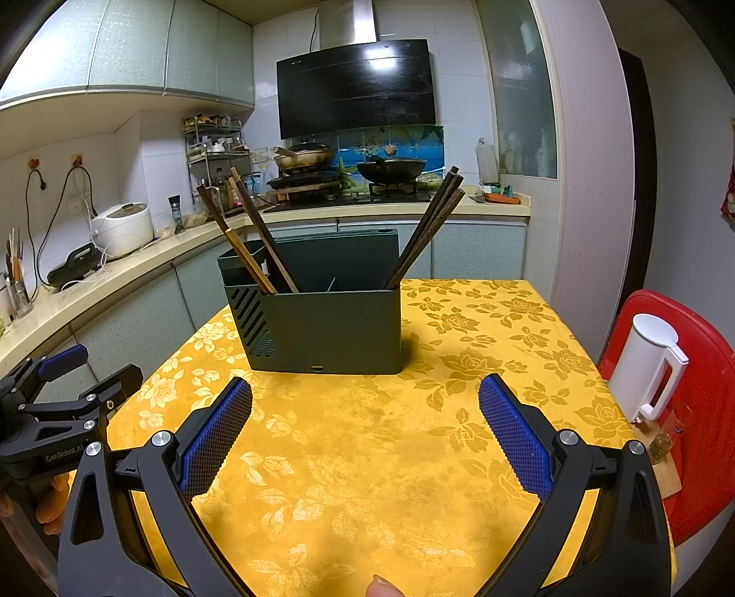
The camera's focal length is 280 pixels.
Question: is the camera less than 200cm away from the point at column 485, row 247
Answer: Yes.

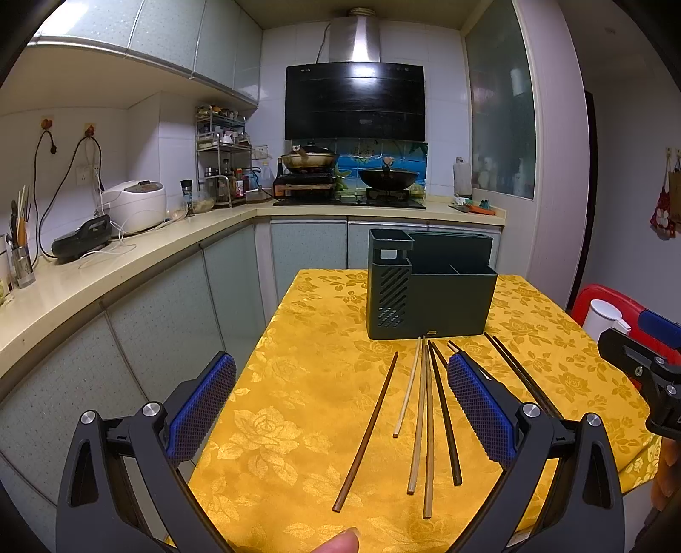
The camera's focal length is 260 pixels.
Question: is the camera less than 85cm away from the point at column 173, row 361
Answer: Yes.

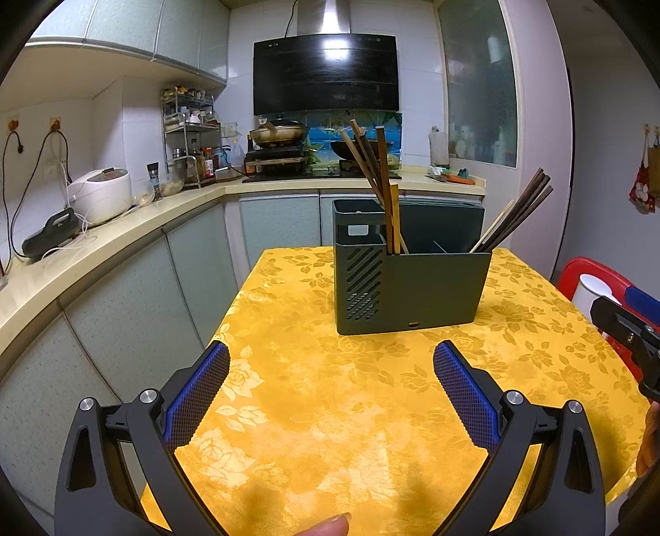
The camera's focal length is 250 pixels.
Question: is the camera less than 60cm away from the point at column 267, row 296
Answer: Yes.

